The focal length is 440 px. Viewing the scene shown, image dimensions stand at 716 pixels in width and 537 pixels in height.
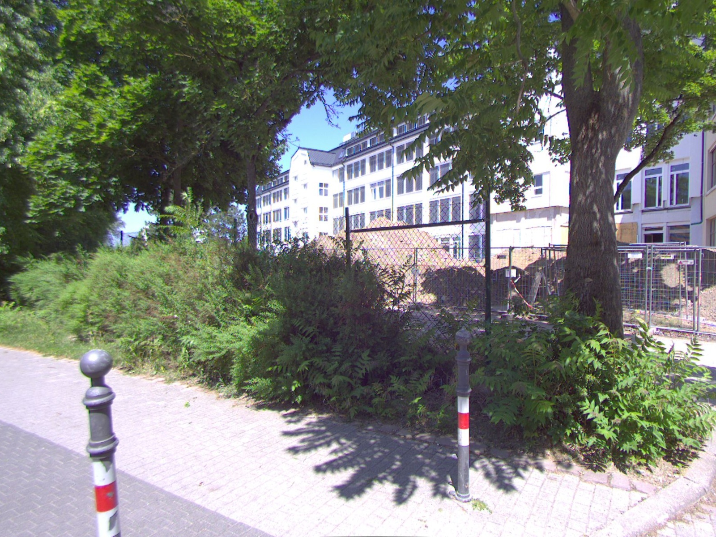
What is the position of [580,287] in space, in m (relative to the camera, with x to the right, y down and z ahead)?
(2.09, 0.17, 4.04)

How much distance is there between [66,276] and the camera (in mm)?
9190

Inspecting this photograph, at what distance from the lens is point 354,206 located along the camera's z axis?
6694cm

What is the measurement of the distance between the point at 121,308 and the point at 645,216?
3536 centimetres

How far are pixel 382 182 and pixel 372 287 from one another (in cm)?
5711

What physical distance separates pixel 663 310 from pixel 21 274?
17.3 m

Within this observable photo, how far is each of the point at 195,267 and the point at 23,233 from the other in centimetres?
1481

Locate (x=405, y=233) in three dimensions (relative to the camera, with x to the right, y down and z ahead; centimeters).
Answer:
(287, -200, 2640)

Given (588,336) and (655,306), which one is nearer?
(588,336)

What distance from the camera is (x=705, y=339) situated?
9.09 metres

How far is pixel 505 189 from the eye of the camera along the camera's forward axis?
15842mm

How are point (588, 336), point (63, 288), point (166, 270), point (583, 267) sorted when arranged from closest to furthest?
point (588, 336), point (583, 267), point (166, 270), point (63, 288)

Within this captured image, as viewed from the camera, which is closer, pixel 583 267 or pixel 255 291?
pixel 583 267

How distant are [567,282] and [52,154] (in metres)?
10.0

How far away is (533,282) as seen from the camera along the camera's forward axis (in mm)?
13028

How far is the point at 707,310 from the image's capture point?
1229 cm

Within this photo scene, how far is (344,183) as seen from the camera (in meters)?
69.3

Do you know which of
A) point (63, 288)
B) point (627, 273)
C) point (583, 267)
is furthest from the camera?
point (627, 273)

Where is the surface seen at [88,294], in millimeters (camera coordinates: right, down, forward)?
(-4470, 410, 7541)

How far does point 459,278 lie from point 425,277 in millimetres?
1563

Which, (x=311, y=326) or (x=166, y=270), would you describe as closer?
(x=311, y=326)

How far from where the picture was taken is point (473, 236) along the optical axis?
46.4 meters

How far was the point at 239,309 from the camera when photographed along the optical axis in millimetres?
5564
